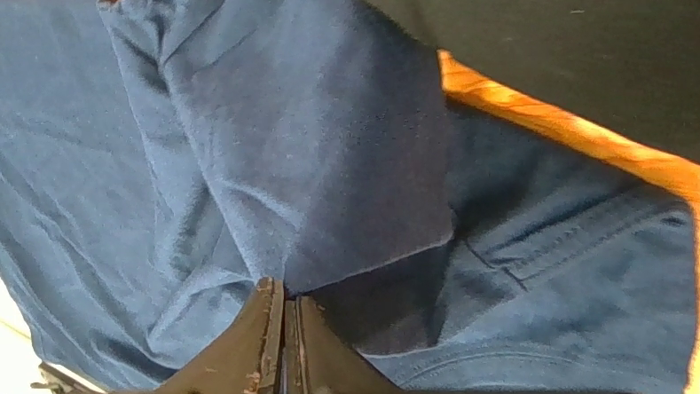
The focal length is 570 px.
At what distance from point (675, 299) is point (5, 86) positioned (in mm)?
407

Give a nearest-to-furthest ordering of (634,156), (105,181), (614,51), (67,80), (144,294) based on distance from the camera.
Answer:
1. (614,51)
2. (634,156)
3. (67,80)
4. (105,181)
5. (144,294)

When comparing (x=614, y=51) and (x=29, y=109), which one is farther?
(x=29, y=109)

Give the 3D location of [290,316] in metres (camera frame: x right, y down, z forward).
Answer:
(-0.012, 0.024, 0.112)

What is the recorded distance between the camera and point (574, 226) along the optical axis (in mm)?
202

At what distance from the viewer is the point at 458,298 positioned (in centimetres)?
22.6

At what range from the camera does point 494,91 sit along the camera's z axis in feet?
0.671

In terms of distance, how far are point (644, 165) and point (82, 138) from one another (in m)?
0.318

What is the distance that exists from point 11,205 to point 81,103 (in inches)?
8.10

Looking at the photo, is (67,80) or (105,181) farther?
(105,181)

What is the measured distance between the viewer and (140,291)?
0.422 meters

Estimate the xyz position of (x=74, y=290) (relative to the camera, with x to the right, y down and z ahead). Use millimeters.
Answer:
(-253, 86, 497)

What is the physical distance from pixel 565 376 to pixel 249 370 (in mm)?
195

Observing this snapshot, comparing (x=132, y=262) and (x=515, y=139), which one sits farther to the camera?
(x=132, y=262)

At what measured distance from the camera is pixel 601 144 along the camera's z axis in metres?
0.196

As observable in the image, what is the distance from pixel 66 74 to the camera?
0.331m

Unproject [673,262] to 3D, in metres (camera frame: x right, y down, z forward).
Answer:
(0.106, 0.022, 0.199)

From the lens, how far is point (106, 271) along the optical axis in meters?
0.437

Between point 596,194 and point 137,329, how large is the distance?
1.244ft

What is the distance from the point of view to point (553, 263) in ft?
0.689

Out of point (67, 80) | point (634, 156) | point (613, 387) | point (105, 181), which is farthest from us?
point (105, 181)

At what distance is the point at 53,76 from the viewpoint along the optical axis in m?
0.340

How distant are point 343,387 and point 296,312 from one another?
3.7 cm
